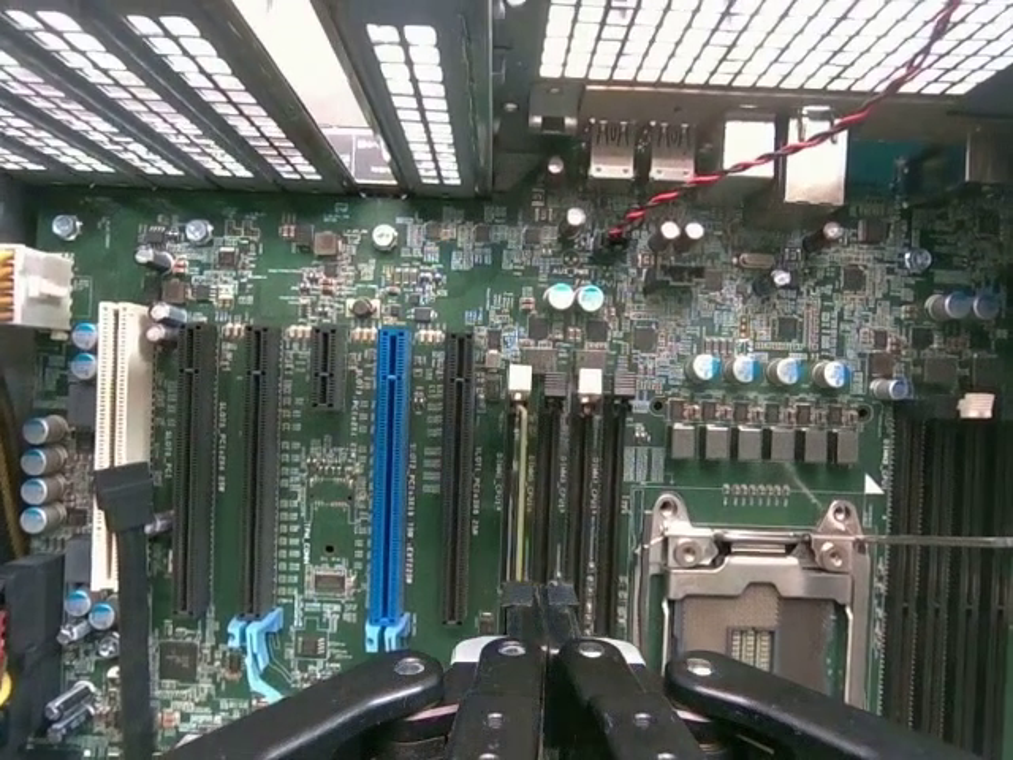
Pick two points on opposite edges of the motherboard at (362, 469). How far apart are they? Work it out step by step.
True size ≈ 27.1 cm
Edges: (40, 473), (896, 465)
Size in pixels = √((896 - 40)² + (473 - 465)²) = 856 px
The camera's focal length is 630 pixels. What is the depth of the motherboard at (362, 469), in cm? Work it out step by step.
Distance = focal length · true size / size in pixels = 630 · 27.1 / 856 = 19.9 cm
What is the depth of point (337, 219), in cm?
19.7
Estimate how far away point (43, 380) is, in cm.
19.5
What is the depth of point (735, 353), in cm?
19.8
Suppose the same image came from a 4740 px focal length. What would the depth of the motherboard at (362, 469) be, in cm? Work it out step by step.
Distance = focal length · true size / size in pixels = 4740 · 27.1 / 856 = 150.1 cm
